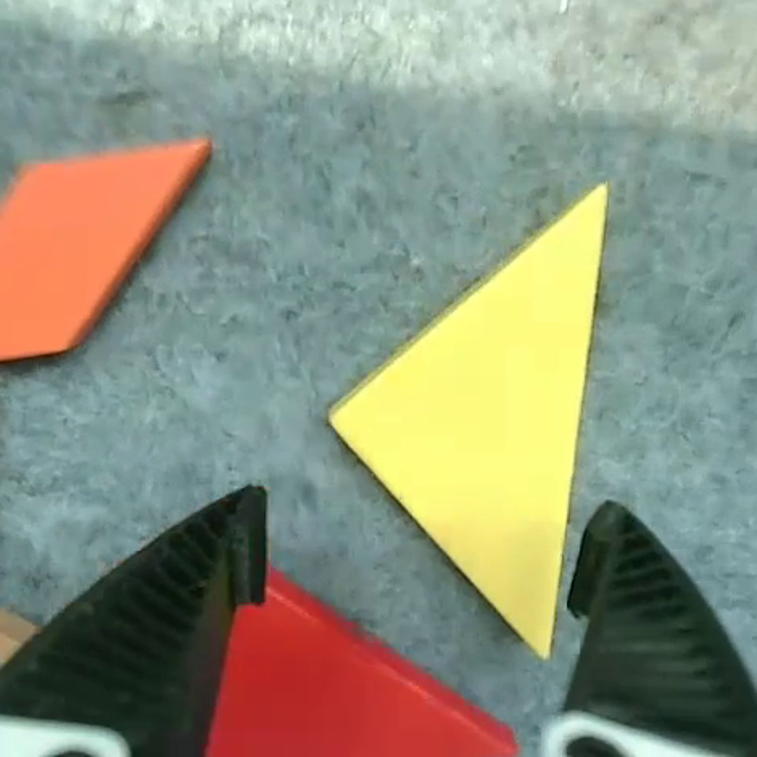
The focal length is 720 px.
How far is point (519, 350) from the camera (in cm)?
14.1
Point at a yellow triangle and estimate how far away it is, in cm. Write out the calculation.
Location: (463, 426)
Endpoints: (351, 393), (578, 421)
Size in the image = √((578 - 351)² + (421 - 393)²) = 229 px
Real size ≈ 4.5 cm
Distance = focal length · real size / size in the image = 720 · 4.5 / 229 = 14.1 cm
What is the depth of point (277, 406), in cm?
15.1
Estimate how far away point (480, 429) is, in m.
0.143
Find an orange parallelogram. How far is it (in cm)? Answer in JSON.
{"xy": [76, 221], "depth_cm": 13.7}
